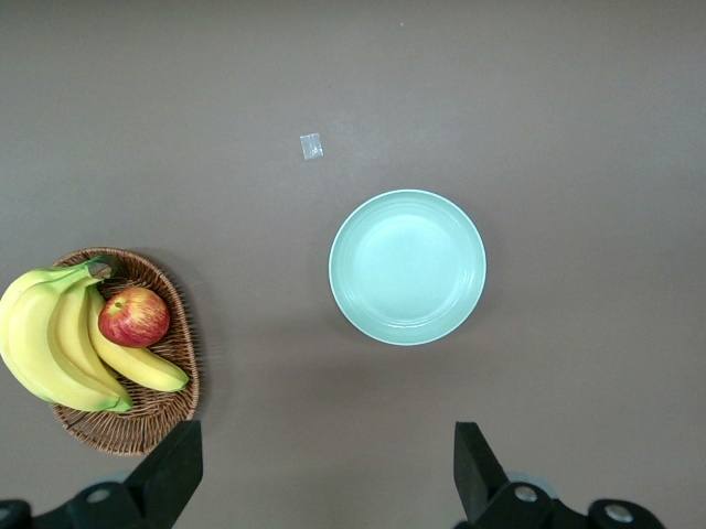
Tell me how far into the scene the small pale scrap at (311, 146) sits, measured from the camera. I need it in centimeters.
54.6 centimeters.
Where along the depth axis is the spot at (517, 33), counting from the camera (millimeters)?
524 millimeters.
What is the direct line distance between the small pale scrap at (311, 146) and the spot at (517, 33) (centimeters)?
29.0 centimeters.
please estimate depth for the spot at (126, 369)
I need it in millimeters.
536 millimeters.
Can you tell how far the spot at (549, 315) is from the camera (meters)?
0.565 meters.
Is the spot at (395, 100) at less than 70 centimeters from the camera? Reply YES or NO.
YES.
